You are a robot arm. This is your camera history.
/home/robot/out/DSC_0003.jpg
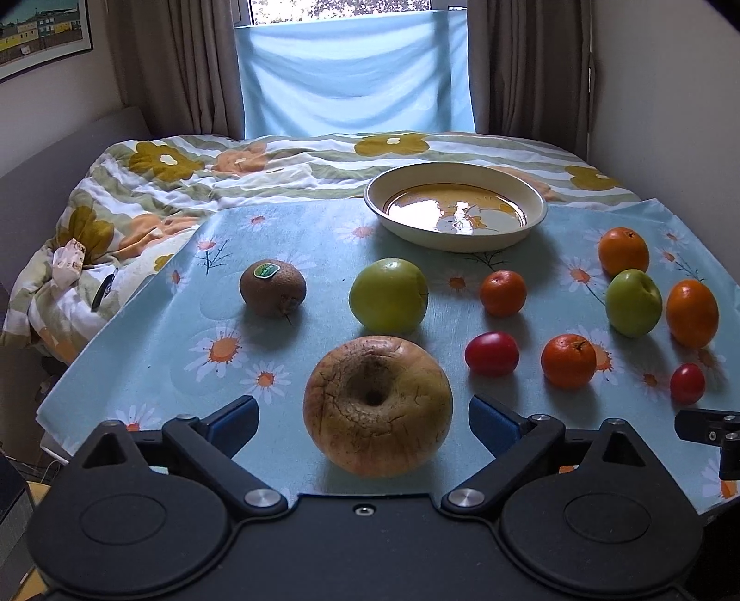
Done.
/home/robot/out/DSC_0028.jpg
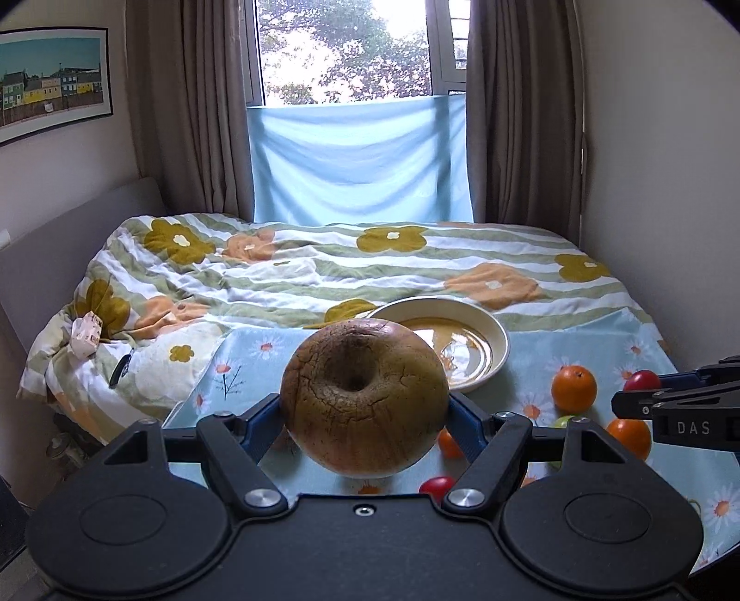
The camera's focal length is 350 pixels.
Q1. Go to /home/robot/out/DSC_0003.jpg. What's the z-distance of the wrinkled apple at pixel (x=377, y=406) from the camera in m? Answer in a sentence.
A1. I'd say 0.149 m.

